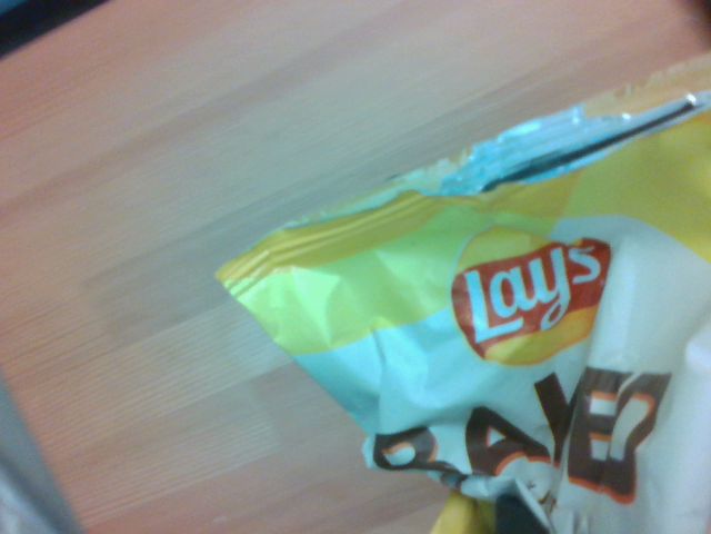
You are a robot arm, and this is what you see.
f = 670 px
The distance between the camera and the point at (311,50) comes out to 0.306 meters.
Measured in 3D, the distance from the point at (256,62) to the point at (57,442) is 0.211 meters.
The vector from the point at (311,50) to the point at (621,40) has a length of 0.135 meters.
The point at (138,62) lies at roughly 0.313 meters from the camera.
